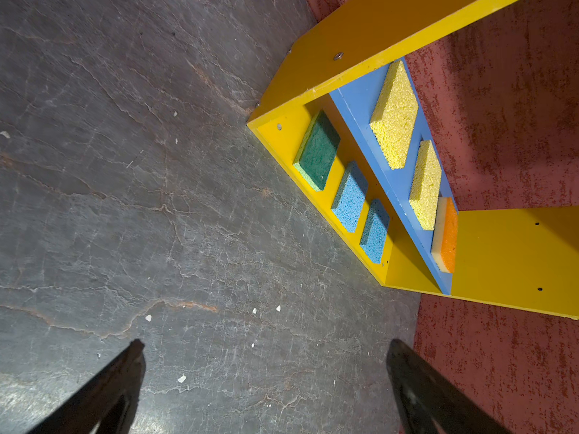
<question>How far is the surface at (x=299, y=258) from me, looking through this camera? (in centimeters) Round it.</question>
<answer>42 cm</answer>
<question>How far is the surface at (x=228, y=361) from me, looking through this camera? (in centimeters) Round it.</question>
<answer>31 cm</answer>
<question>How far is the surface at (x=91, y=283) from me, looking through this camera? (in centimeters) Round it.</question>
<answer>21 cm</answer>
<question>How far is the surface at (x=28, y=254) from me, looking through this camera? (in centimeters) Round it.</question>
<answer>18 cm</answer>
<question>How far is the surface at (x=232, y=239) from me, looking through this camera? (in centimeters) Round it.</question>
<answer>32 cm</answer>
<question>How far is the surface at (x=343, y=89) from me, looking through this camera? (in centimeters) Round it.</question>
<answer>26 cm</answer>
